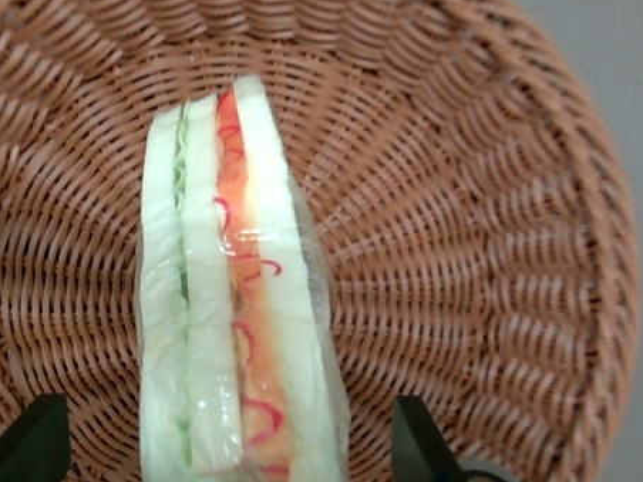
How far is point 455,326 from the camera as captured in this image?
245 millimetres

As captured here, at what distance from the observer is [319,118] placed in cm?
22.8

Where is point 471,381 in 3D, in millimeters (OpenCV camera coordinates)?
(65, 61, 247)

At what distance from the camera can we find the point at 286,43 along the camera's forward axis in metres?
0.228

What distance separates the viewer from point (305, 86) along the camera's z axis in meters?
0.228

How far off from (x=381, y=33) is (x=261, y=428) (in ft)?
0.502

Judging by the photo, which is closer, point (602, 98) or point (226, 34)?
point (226, 34)

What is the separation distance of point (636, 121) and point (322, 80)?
0.148 metres

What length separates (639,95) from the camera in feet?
0.858

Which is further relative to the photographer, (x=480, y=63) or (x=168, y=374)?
(x=480, y=63)

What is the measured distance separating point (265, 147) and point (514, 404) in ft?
0.492

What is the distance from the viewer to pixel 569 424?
21.3 centimetres

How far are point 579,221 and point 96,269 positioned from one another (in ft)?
0.630

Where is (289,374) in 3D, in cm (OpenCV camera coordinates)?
(-0.8, 3.3, 13.6)

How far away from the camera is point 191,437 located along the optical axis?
0.129 metres

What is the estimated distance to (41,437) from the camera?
0.421ft
